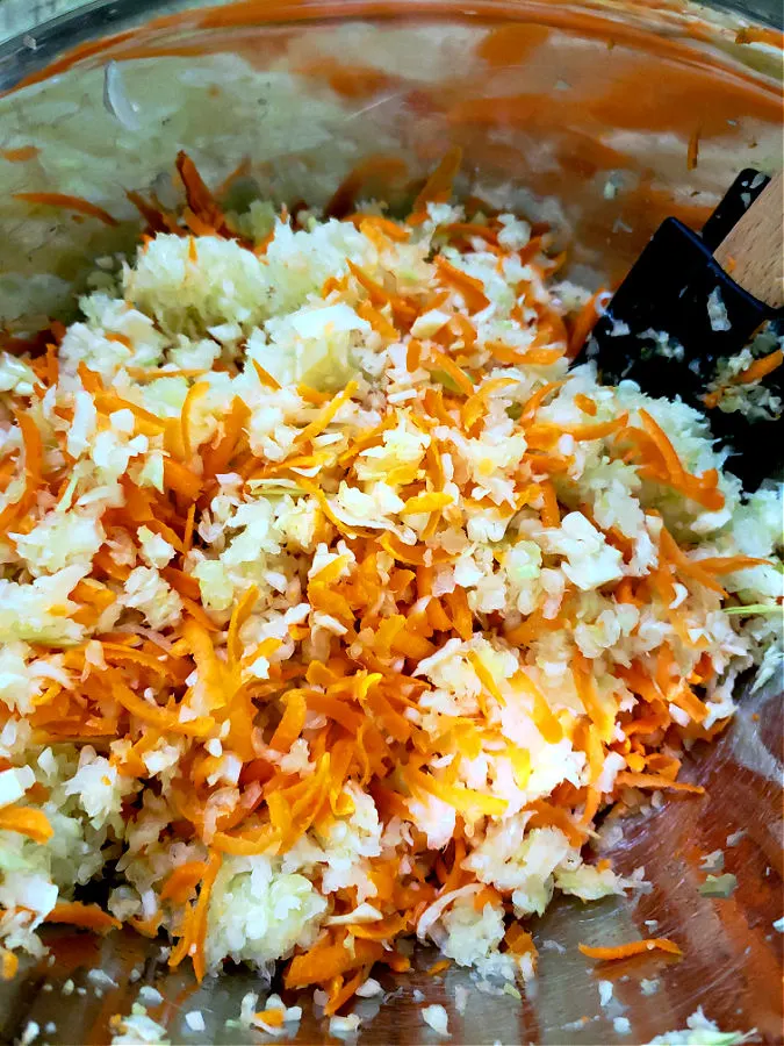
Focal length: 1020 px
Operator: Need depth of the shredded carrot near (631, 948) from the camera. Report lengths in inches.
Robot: 11.6in
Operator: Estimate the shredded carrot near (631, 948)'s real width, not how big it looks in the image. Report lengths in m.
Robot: 0.004m
